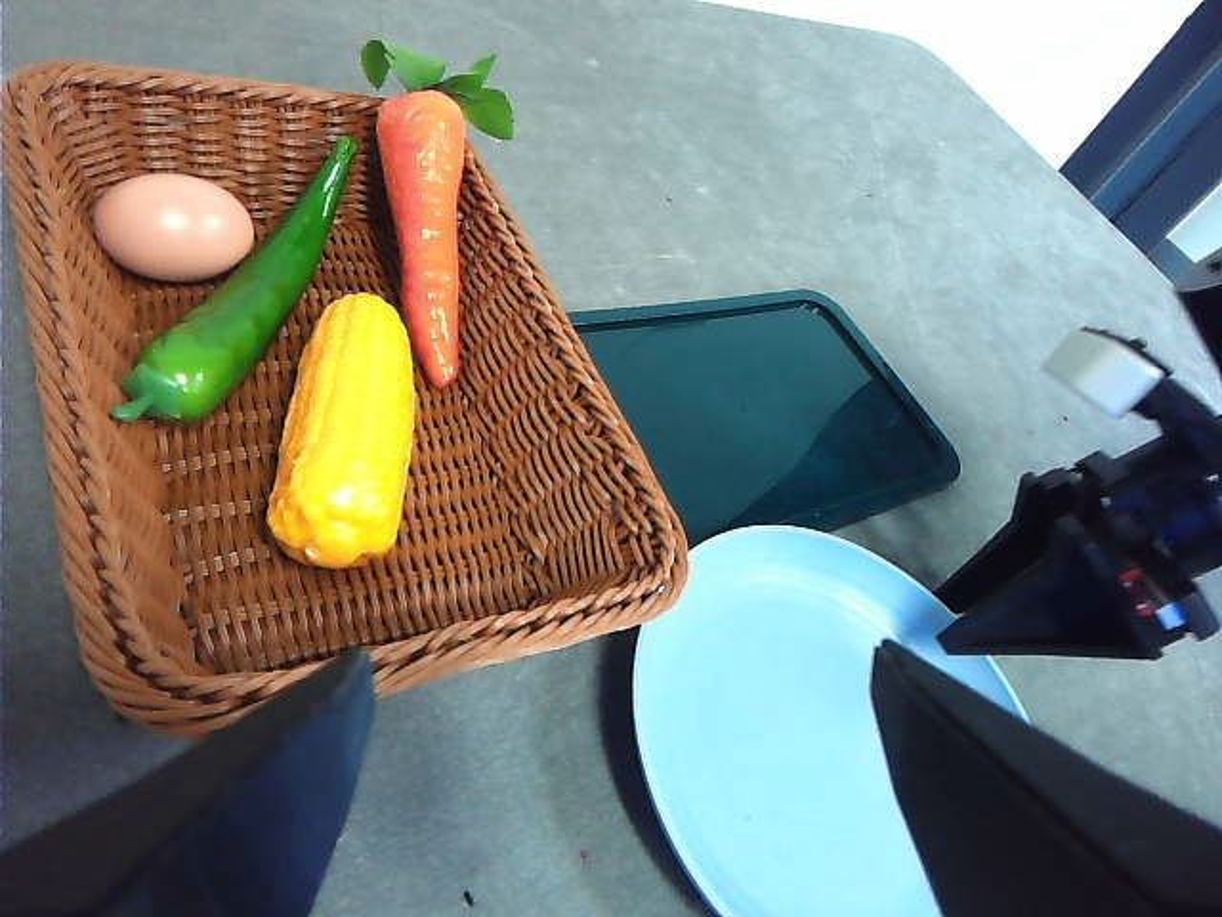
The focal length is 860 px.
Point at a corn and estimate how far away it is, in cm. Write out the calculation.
Pixel: (346, 444)
Edge pixels: (286, 418), (411, 443)
Apparent size = √((411 - 286)² + (443 - 418)²) = 127 px
Physical size ≈ 4.5 cm
Distance = focal length × physical size / apparent size = 860 × 4.5 / 127 = 30.5 cm
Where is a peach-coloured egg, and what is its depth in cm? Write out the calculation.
Pixel: (167, 224)
Edge pixels: (173, 174), (173, 279)
Apparent size = 279 - 174 = 105 px
Physical size ≈ 4.2 cm
Distance = focal length × physical size / apparent size = 860 × 4.2 / 105 = 34.4 cm
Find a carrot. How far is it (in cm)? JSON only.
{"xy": [422, 134], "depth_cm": 39.7}
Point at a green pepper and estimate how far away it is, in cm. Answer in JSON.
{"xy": [184, 373], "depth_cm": 31.0}
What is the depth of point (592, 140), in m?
0.618
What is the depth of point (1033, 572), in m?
0.374
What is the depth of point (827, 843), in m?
0.346
